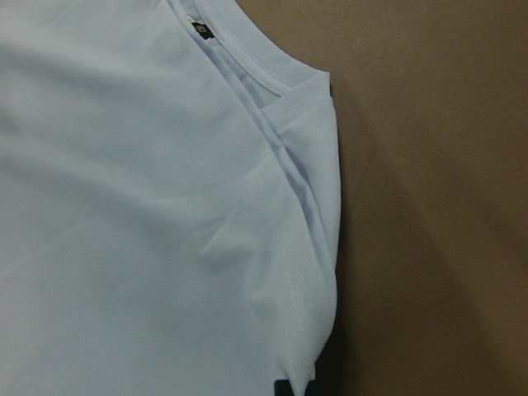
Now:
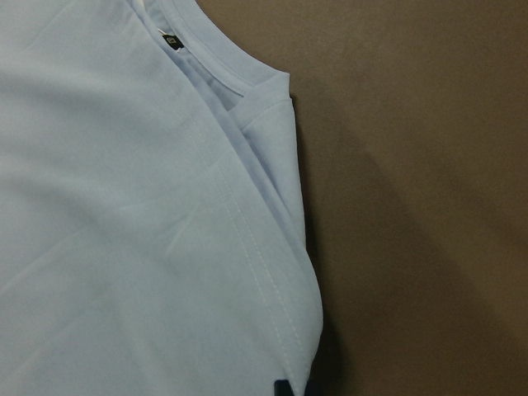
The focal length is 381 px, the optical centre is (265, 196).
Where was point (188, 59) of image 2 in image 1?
[219, 51]
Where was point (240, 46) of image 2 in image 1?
[274, 41]
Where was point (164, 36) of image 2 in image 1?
[193, 24]
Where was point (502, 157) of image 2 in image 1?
out of view
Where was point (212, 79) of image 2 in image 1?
[245, 75]
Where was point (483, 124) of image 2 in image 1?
out of view
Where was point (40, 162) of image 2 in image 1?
[56, 146]
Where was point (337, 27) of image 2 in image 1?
[377, 30]
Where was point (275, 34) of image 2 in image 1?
[312, 32]
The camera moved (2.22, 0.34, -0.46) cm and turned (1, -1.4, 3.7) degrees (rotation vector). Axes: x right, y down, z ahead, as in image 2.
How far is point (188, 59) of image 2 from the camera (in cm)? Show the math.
Match in image 1: (219, 51)
Lens distortion: small
With the camera's turn undone = (219, 51) rotated by (-1, 1.4, -3.7) degrees = (220, 62)
Disparity in x = 220 - 188 = 32 px
Pixels from centre = 220 - 265 = -45 px
Depth = (focal length * move right - pixels from centre * move ahead) / disparity = (381 * 2.22 - (-45) * (-0.46)) / 32 = (845.82 - 20.7) / 32 = 825.12 / 32 = 25.8 cm
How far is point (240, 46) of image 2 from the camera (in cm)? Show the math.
Match in image 1: (274, 41)
Lens distortion: small
With the camera's turn undone = (274, 41) rotated by (-1, 1.4, -3.7) degrees = (273, 48)
Disparity in x = 273 - 240 = 33 px
Pixels from centre = 273 - 265 = 8 px
Depth = (focal length * move right - pixels from centre * move ahead) / disparity = (381 * 2.22 - 8 * (-0.46)) / 33 = (845.82 - (-3.68)) / 33 = 849.5 / 33 = 25.7 cm
